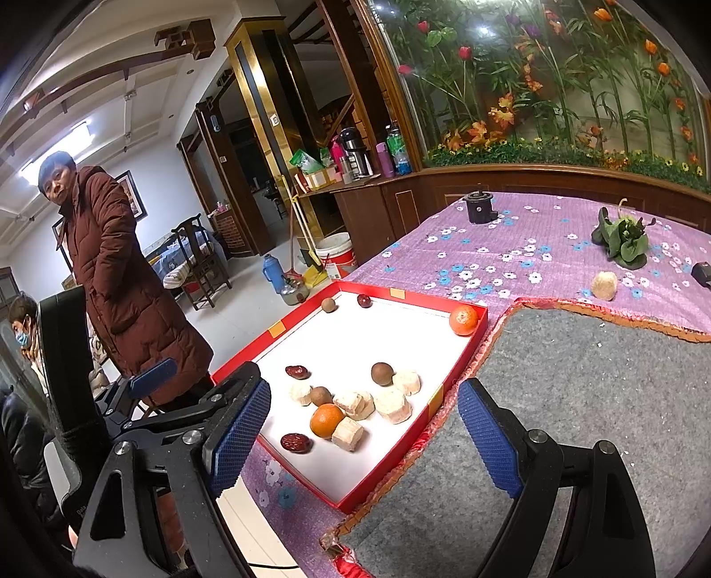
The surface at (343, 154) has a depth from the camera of 1.8 meters.
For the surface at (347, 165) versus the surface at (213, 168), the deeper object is the surface at (213, 168).
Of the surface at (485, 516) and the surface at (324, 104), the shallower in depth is the surface at (485, 516).
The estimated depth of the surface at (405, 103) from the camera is 1.3 meters.
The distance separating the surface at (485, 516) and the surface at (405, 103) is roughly 1.7 meters.
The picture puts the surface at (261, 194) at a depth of 4.5 meters.
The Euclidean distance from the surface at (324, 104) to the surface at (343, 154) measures 3.4 meters.
